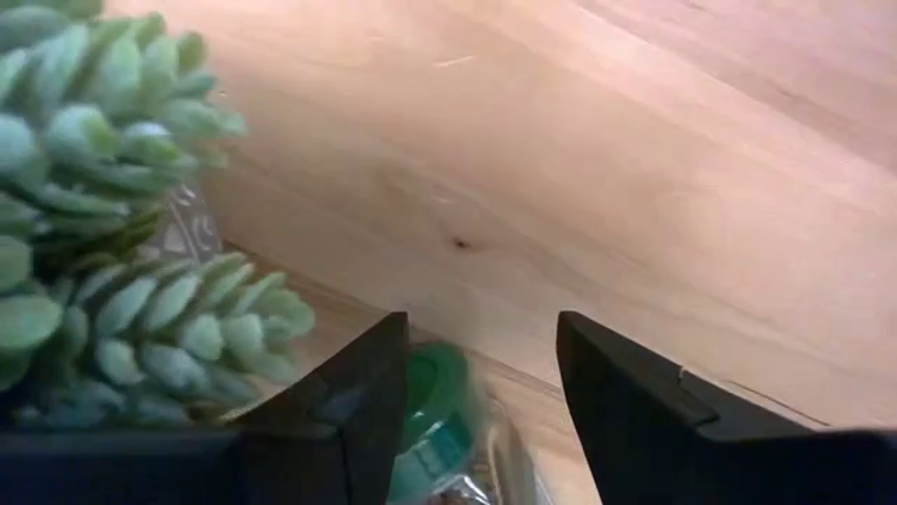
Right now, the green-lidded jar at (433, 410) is 1 in from the gripper tips.
